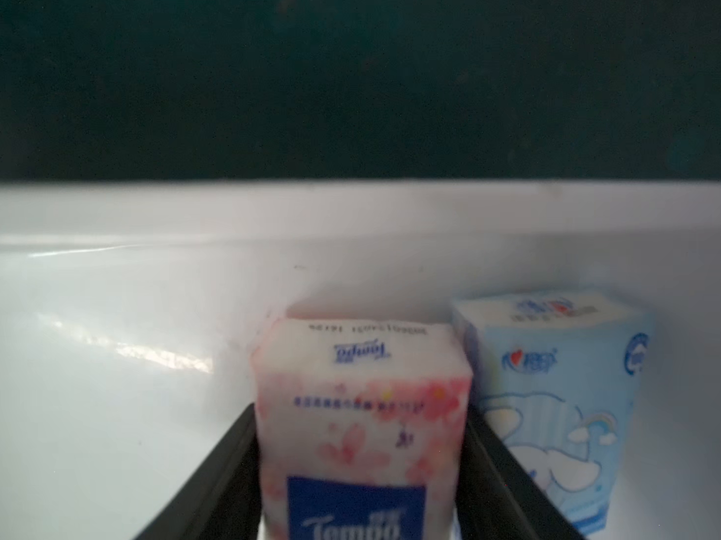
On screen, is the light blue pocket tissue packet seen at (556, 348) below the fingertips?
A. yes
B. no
B. no
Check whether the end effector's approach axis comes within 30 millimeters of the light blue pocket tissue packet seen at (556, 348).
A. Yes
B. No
B. No
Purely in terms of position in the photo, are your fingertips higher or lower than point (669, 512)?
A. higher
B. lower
A. higher
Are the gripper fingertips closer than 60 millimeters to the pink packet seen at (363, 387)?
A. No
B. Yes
B. Yes
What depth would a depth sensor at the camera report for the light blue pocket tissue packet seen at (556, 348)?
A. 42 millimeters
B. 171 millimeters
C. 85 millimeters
C. 85 millimeters
